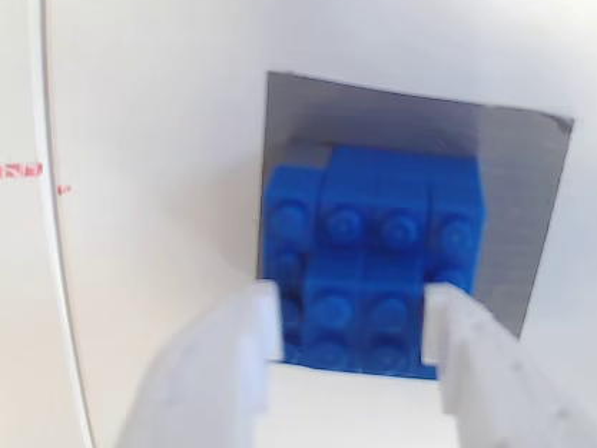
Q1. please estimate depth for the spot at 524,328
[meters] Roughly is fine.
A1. 0.14

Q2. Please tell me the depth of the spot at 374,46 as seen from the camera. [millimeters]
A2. 121

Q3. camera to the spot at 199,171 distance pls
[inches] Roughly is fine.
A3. 5

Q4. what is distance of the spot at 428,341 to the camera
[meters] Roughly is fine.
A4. 0.11

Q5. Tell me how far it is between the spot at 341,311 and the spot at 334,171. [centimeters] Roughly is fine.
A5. 2

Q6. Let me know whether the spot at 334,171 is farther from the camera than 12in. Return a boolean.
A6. false

